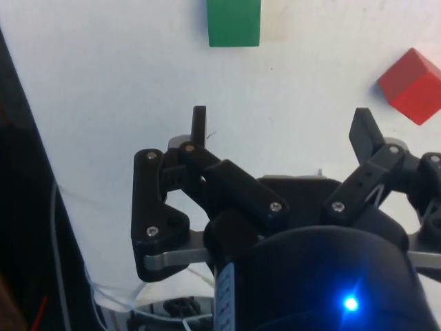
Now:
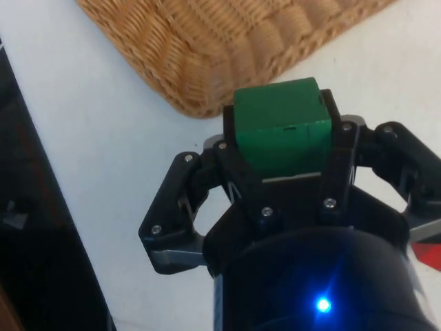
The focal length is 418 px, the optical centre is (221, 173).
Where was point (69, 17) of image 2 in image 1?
out of view
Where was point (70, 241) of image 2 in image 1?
[20, 141]
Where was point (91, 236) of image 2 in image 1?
[31, 69]
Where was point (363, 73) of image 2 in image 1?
out of view
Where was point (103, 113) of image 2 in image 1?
out of view
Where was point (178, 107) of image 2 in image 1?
out of view
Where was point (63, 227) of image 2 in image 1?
[12, 125]
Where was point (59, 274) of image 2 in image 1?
[7, 175]
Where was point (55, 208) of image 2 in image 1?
[3, 103]
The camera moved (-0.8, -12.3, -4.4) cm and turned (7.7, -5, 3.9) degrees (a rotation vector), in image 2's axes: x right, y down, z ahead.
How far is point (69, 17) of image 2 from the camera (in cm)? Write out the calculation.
Match in image 1: out of view, so can't triangulate
Depth by eye ≈ 40.1 cm
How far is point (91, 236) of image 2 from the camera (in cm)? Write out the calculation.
Match in image 1: (31, 69)
Lens distortion: small
Corrected for the turn = (31, 69) rotated by (-7.7, 5, -3.9) degrees = (73, 141)
Parallax in y = 141 - 236 = -95 px
Pixels from centre = 141 - 173 = -32 px
Depth = (focal length · move down - pixels from centre · move ahead) / parallax = (418 · (-12.3) - (-32) · (-4.4)) / (-95) = (-5141.4 - 140.8) / (-95) = -5282.2 / (-95) = 55.6 cm
